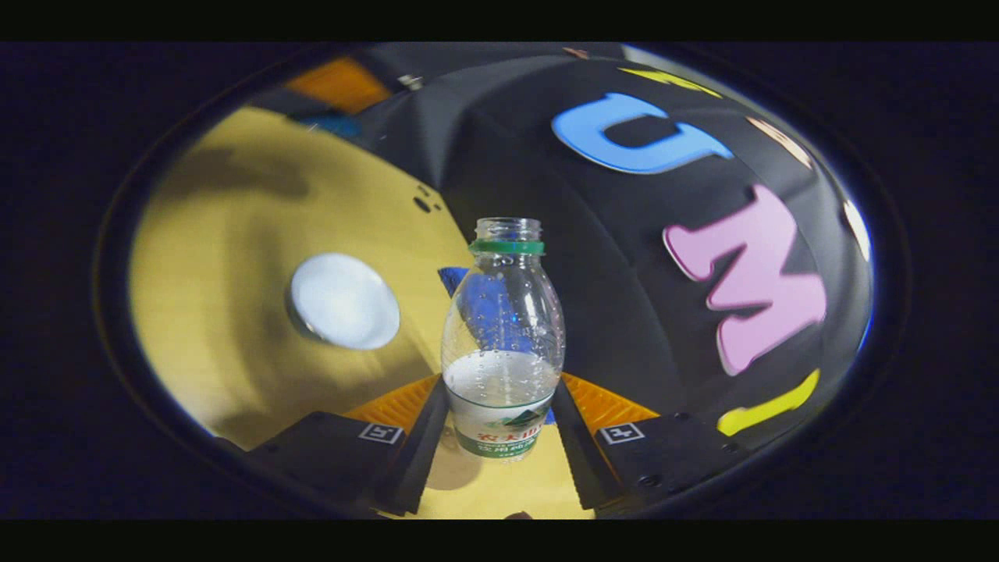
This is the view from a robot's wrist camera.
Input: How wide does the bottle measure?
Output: 5.8 centimeters
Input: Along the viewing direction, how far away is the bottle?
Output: 11.0 centimeters
